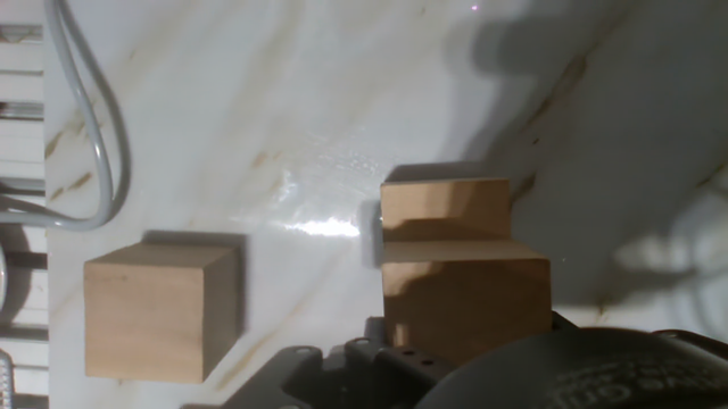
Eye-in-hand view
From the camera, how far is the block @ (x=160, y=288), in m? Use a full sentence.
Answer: In camera coordinates, the block @ (x=160, y=288) has a depth of 0.252 m.
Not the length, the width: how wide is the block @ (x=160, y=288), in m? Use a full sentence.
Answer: Measured across, the block @ (x=160, y=288) comes to 0.080 m.
